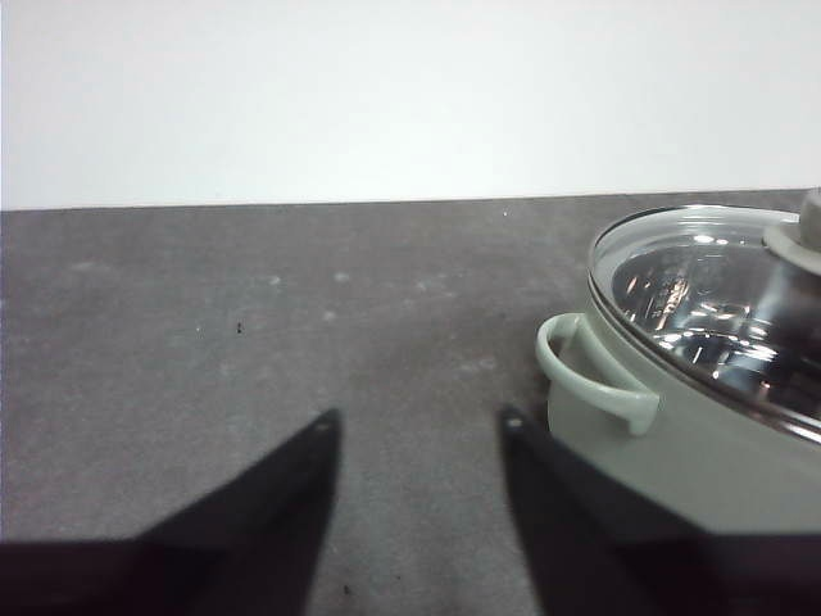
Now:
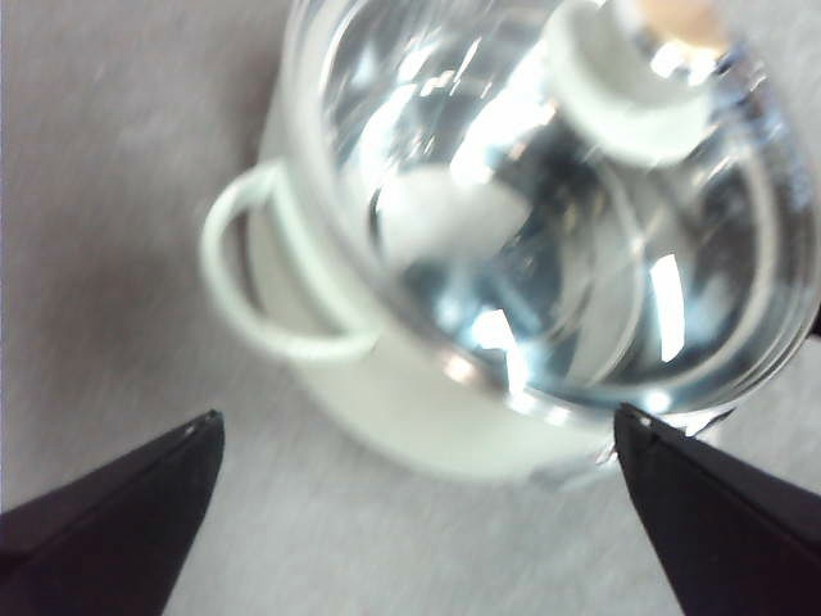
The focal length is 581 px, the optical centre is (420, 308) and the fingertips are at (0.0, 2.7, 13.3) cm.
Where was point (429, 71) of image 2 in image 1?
[689, 326]
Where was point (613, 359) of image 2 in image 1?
out of view
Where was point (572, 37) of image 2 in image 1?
[789, 239]
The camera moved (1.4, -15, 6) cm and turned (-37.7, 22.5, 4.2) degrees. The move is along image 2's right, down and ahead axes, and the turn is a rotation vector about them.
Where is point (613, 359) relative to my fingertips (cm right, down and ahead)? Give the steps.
In image 1: out of view, so can't triangulate
Estimated depth ≈ 30.5 cm
Right of the camera = (x − centre x) × depth / focal length = (613 − 420) × 30.5 / 581 = 10.1 cm
Down from the camera = (y − centre y) × depth / focal length = (359 − 308) × 30.5 / 581 = 2.7 cm
Offset = (right, down, depth) − fingertips = (10.1, 2.7, 30.5) − (0.0, 2.7, 13.3) = (10.1, 0.0, 17.2) cm
Would the fingertips close on that exact spot? no
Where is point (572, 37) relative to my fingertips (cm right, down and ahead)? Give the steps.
In image 1: (789, 239)
Lens distortion: small
Without the rotation = (789, 239) rotated by (37.7, -22.5, -4.2) degrees = (566, -230)
Parallax in y = -230 − 37 = -267 px
Pixels from centre = -230 − 308 = -538 px
Depth = (focal length × move down − pixels from centre × move ahead) / parallax = (581 × (-15) − (-538) × 6) / (-267) = (-8715 − (-3228)) / (-267) = -5487 / (-267) = 20.6 cm
Right of the camera = (x − centre x) × depth / focal length = (572 − 420) × 20.6 / 581 = 5.4 cm
Down from the camera = (y − centre y) × depth / focal length = (37 − 308) × 20.6 / 581 = -9.6 cm
Offset = (right, down, depth) − fingertips = (5.4, -9.6, 20.6) − (0.0, 2.7, 13.3) = (5.4, -12.3, 7.3) cm
Would the fingertips close on that exact spot? no
